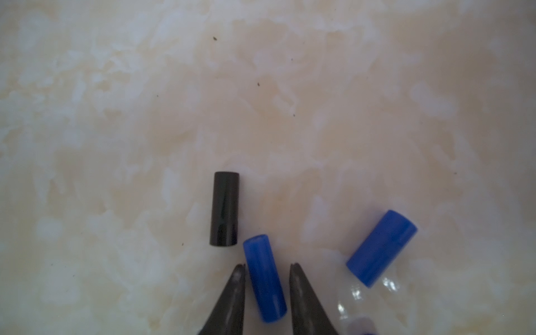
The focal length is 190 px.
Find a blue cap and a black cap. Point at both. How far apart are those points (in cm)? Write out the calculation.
Blue cap: pixel (393, 232), depth ≈ 8.7 cm
Black cap: pixel (224, 222), depth ≈ 9.5 cm
Difference across the image ≈ 8.0 cm
Depth difference = 9.5 - 8.7 = 0.8 cm
Distance = sqrt(difference across the image^2 + depth difference^2) = sqrt(8.0^2 + 0.8^2) = 8.0 cm
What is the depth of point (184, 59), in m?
0.115
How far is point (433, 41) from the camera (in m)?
0.105
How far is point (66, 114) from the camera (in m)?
0.117
